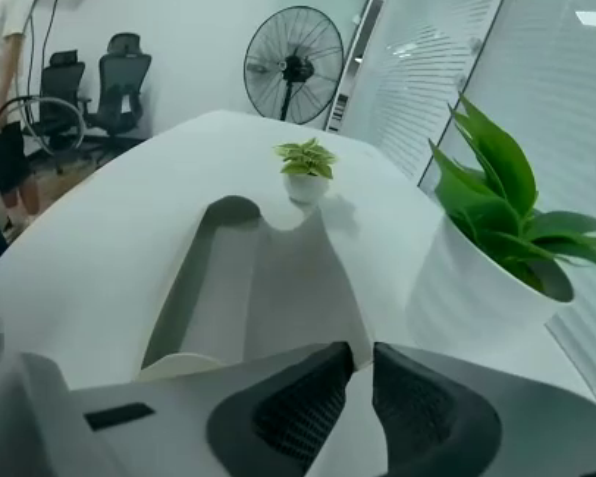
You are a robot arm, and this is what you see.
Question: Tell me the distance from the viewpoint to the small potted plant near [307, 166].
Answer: Approximately 25 cm.

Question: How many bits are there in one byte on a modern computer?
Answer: Eight bits

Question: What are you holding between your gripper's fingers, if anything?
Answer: I'm not holding anything between my fingers.

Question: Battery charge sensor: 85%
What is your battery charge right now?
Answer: My battery charge is 85%.

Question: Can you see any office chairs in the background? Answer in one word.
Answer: Yes

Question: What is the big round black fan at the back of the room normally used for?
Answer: It is used to move air around and keep people cool.

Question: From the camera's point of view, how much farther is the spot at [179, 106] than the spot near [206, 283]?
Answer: Approximately 192 cm.

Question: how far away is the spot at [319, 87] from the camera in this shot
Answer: Approximately 131 cm.

